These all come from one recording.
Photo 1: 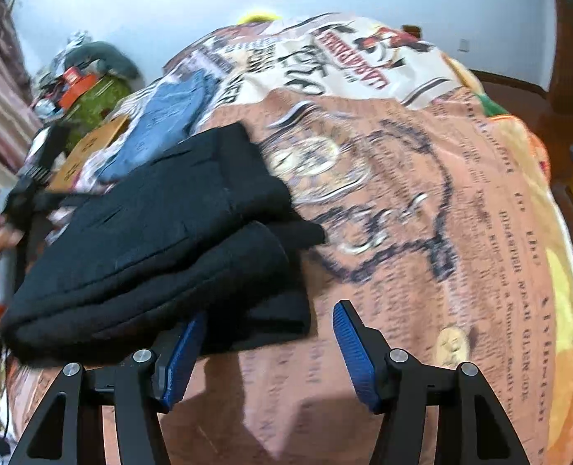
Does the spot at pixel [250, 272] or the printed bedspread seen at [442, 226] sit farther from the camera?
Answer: Looks like the printed bedspread seen at [442, 226].
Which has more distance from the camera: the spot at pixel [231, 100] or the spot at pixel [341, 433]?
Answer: The spot at pixel [231, 100] is the more distant one.
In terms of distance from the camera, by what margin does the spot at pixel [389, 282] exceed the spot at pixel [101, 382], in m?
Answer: 0.092 m.
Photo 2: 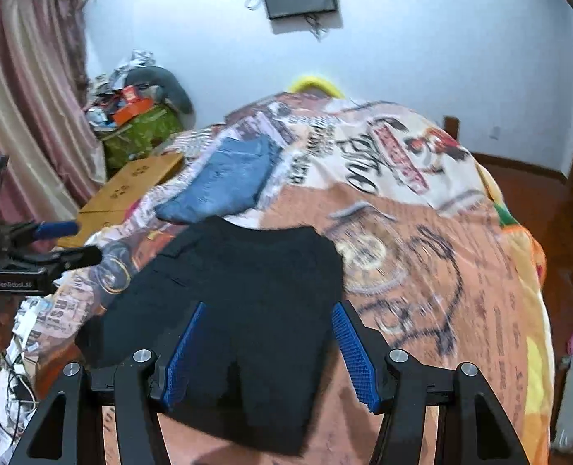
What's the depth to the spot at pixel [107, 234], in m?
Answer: The spot at pixel [107, 234] sits about 0.441 m away.
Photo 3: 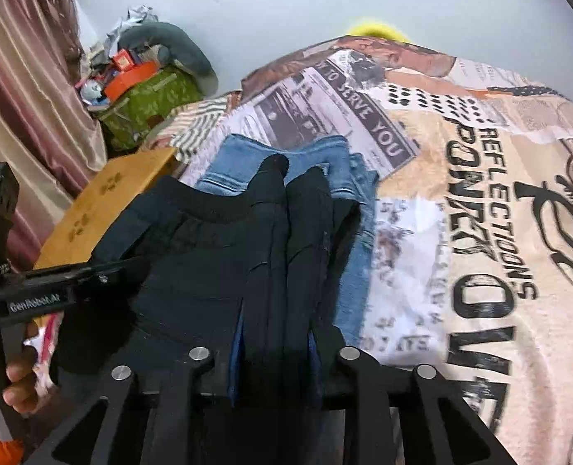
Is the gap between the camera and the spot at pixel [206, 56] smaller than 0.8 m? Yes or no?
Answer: no
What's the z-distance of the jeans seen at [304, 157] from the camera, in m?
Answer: Estimated at 0.248 m.
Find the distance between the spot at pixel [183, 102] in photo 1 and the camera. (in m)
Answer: About 0.474 m.
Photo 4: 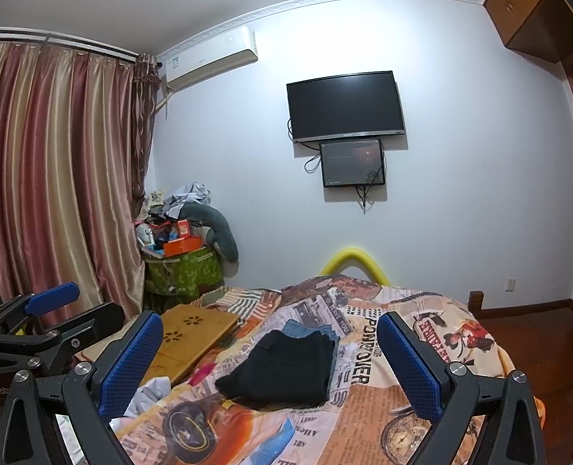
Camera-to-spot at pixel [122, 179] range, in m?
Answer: Estimated at 1.679 m.
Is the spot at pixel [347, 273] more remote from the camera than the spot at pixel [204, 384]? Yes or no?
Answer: yes
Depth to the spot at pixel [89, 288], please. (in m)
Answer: Approximately 1.281 m.
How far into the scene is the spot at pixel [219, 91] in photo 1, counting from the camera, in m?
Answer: Estimated at 0.430 m.
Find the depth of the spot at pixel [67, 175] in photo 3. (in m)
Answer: It's roughly 1.034 m from the lens.
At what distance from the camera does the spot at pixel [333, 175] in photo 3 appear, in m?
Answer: Roughly 0.217 m from the viewpoint.
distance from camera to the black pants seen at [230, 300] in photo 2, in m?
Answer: It's roughly 0.223 m from the lens.
